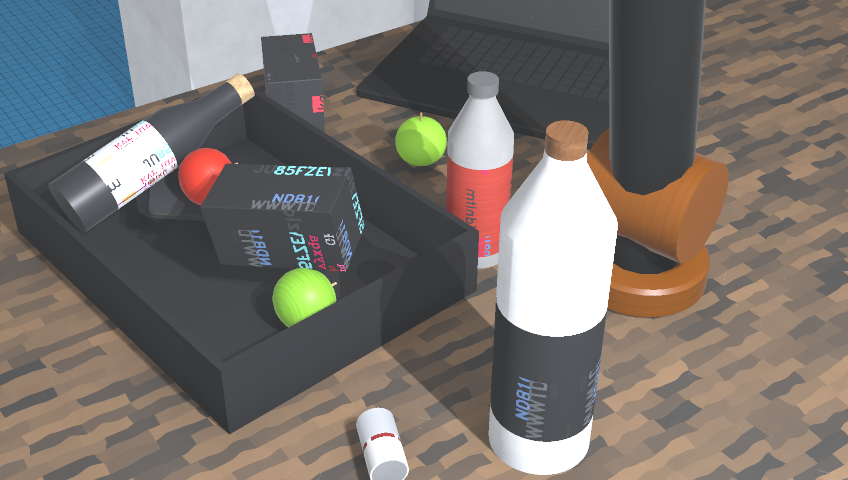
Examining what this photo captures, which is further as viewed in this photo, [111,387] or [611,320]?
[611,320]

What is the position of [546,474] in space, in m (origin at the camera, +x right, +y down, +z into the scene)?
(0.103, 0.198, 0.980)

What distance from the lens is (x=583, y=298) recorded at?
0.870m

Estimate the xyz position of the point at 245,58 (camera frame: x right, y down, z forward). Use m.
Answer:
(-0.386, -0.392, 2.512)

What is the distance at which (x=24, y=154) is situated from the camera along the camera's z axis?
137.7 centimetres

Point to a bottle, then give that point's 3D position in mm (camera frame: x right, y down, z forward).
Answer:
(480, 164), at (55, -73, 1129)

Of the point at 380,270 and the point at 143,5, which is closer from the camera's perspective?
the point at 380,270

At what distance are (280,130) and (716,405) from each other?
1.915 feet

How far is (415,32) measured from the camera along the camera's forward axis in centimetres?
161.2

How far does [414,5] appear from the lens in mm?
2711

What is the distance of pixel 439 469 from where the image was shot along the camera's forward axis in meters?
0.985

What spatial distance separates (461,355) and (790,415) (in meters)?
0.302

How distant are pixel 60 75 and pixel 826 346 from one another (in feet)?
7.879

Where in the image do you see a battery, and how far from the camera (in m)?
[381, 445], 0.962 m

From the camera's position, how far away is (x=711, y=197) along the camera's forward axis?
3.638 feet

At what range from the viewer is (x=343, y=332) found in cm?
105.9

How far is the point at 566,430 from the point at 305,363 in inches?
9.63

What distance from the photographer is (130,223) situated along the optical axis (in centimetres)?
126.1

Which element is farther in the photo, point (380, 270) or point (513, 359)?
point (380, 270)
